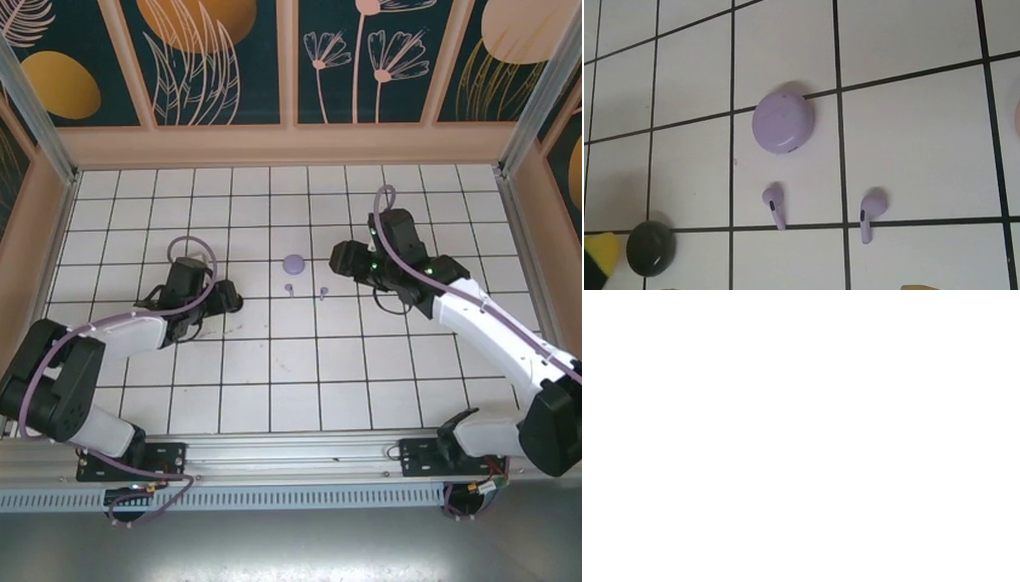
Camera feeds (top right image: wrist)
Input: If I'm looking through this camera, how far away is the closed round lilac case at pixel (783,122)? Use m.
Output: 0.297m
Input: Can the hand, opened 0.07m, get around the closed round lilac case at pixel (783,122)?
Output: yep
